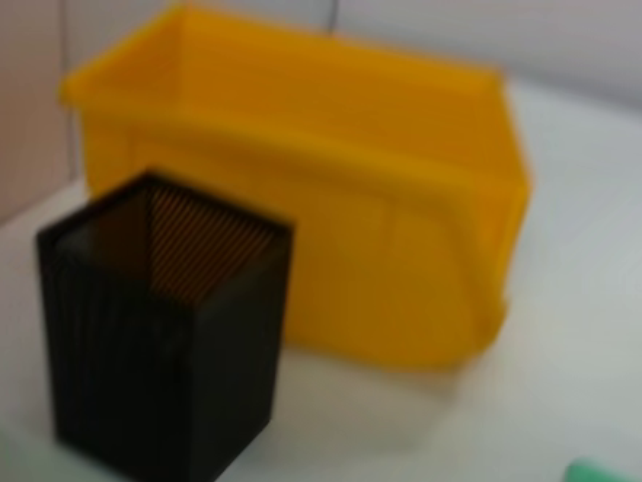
To pick up the pen holder, how wide is it across, in cm?
9.8 centimetres.

I want to know how far the yellow bin is from the camera. Answer in cm.
37.2 centimetres.

